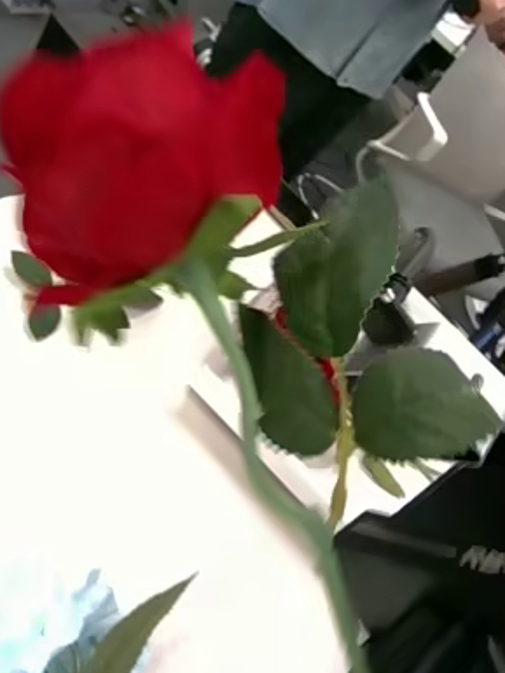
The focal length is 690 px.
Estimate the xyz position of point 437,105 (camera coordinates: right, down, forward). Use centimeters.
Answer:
(54.6, -68.2, 197.0)

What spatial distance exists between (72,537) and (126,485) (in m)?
0.064

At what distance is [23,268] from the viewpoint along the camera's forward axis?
24.09 inches

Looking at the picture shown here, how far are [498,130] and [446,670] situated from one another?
6.869 feet

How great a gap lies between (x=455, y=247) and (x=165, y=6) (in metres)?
1.053

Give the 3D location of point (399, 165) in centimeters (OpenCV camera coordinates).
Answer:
(41.6, -48.8, 191.5)

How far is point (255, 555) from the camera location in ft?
1.918

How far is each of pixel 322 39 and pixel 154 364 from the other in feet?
2.641

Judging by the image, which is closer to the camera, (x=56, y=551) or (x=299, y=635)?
(x=56, y=551)

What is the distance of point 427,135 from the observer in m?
1.742

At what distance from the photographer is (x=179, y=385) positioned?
64.8cm

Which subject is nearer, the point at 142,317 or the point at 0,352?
the point at 0,352

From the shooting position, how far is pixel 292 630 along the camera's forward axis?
1.848ft

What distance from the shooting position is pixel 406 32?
47.67 inches

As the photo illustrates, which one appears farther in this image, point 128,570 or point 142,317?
point 142,317

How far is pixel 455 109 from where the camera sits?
6.515 feet

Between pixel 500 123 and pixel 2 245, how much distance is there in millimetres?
1810

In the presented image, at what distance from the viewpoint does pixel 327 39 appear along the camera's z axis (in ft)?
3.884

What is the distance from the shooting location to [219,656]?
51.5cm

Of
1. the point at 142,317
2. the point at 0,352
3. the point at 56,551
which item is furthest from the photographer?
the point at 142,317

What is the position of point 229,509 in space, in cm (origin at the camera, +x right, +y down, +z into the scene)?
(-1.9, 14.5, 59.7)

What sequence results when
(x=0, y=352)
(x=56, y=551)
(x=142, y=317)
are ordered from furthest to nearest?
(x=142, y=317), (x=0, y=352), (x=56, y=551)

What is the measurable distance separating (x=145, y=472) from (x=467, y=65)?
1.767 metres
